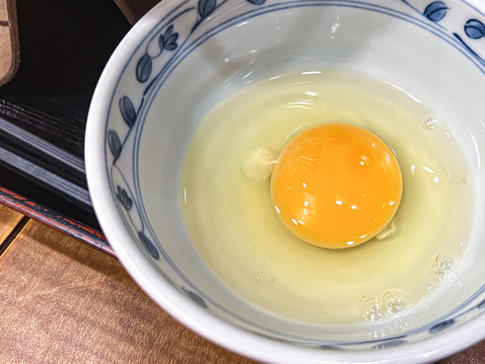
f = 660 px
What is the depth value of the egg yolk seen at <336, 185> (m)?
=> 0.186
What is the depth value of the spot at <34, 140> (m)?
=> 0.199
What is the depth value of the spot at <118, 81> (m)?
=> 0.156
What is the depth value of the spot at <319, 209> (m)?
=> 0.185
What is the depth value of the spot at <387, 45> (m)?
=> 0.199
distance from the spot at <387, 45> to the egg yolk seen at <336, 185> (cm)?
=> 4.7
